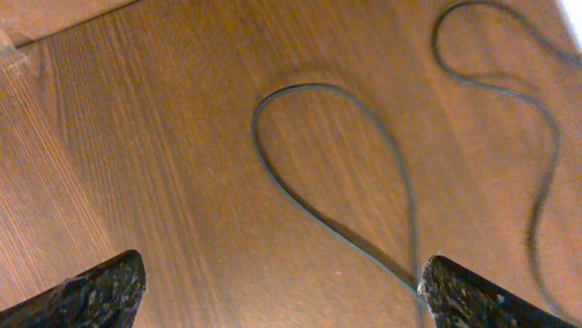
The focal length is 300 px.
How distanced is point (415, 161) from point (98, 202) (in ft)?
0.81

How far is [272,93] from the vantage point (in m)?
0.23

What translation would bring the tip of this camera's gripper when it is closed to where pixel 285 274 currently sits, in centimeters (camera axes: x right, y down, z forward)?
(-0.4, 5.1, 13.2)

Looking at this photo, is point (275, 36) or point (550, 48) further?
point (550, 48)

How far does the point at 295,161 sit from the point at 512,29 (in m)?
0.23

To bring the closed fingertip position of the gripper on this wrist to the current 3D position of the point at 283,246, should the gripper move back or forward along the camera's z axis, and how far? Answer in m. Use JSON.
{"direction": "forward", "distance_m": 0.132}

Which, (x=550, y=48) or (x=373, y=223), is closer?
(x=373, y=223)

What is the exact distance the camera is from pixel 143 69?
0.721 feet

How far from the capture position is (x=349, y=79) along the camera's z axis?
24.0cm

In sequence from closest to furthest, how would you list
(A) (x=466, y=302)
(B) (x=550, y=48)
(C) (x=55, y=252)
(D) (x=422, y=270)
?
(A) (x=466, y=302) < (C) (x=55, y=252) < (D) (x=422, y=270) < (B) (x=550, y=48)

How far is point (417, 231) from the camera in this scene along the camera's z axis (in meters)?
0.24

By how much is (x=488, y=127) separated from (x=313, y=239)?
7.15 inches

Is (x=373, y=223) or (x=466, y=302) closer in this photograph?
(x=466, y=302)

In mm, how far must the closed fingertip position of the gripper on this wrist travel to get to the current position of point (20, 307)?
65

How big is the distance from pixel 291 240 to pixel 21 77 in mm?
228

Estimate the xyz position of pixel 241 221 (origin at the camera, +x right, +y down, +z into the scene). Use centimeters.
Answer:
(-3.8, 4.3, 22.4)

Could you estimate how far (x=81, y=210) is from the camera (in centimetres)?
21.1

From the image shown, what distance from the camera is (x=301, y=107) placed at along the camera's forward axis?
23.4 centimetres

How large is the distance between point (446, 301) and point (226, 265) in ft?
0.56

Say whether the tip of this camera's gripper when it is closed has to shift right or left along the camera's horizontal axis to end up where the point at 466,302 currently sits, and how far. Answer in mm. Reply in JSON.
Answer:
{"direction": "right", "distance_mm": 47}

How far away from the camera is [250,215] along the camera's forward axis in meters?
0.23

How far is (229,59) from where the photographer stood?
0.23 metres

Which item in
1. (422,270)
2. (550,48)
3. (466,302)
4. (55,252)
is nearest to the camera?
(466,302)

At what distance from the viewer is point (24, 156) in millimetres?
207

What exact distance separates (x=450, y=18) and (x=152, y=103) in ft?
0.85

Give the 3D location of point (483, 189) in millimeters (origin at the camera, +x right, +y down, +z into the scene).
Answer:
(165, 22, 253)

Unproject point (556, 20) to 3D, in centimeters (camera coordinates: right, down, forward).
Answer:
(24.3, -13.2, 27.0)
